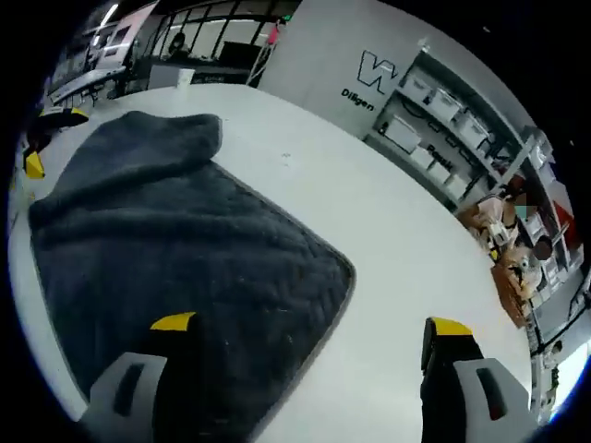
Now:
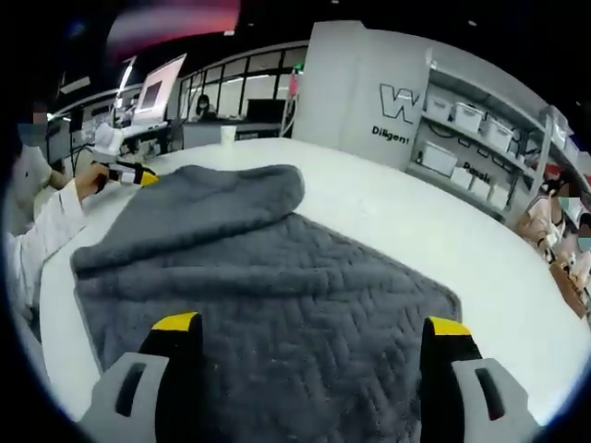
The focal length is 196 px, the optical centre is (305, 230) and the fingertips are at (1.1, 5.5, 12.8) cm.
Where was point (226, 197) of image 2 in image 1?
[153, 142]
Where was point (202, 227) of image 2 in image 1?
[127, 173]
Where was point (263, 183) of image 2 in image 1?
[188, 131]
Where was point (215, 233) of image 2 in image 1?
[136, 178]
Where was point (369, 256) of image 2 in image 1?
[268, 210]
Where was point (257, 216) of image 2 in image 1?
[172, 162]
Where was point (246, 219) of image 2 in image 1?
[163, 164]
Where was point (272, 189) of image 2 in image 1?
[193, 137]
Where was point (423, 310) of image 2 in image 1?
[308, 273]
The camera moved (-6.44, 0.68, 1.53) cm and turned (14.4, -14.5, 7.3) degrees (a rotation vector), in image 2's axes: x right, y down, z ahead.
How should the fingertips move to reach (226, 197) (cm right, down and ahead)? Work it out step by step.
Same point in image 1: (153, 142)
Lens distortion: too large to triangulate
Depth ≈ 29.6 cm
Right of the camera ≈ -12.8 cm
Down from the camera ≈ -5.4 cm
From the fingertips = (right, down, depth) - fingertips = (-12.8, -5.4, 29.6) - (1.1, 5.5, 12.8) = (-13.9, -10.9, 16.8) cm
Between the fingers? no
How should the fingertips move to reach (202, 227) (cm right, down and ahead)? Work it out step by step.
Same point in image 1: (127, 173)
Lens distortion: too large to triangulate
Depth ≈ 22.0 cm
Right of the camera ≈ -12.8 cm
Down from the camera ≈ -0.3 cm
From the fingertips = (right, down, depth) - fingertips = (-12.8, -0.3, 22.0) - (1.1, 5.5, 12.8) = (-13.9, -5.8, 9.2) cm
Between the fingers? no
